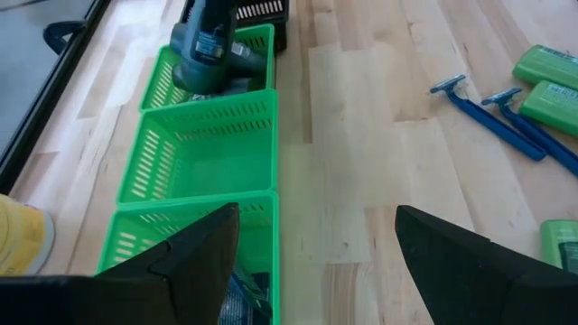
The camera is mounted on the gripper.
**For alignment with the green bottle at column 545, row 64, how much vertical motion in the tool frame does the gripper need? Use a full sentence.**
Aligning the fingers with the green bottle at column 545, row 64, as seen in the wrist camera, takes a vertical move of 5.2 centimetres up.

**what's the side-to-side gap from the fingers to the green bottle at column 545, row 64
Use a full sentence.**
Taken left-right from the claw, the green bottle at column 545, row 64 is located 23.3 centimetres to the right.

**left or right to line up w/ the blue razor at column 526, row 147? Use a full sentence.**
Relative to the gripper, the blue razor at column 526, row 147 is on the right.

